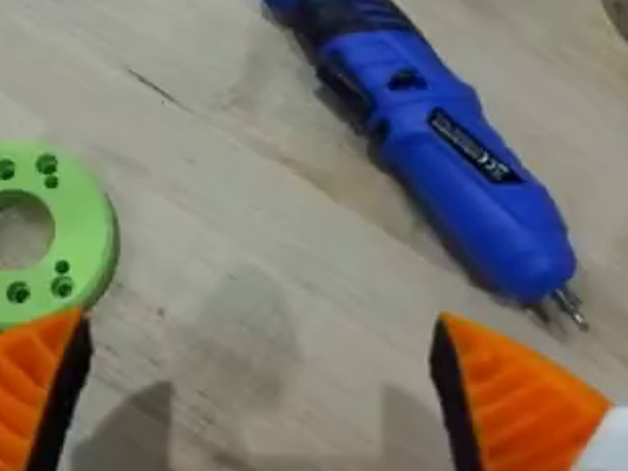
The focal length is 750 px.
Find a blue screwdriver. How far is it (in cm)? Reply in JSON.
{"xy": [422, 117], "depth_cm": 33.7}
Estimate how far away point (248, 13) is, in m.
0.39
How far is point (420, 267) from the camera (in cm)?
36.5
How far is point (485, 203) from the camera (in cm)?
33.1
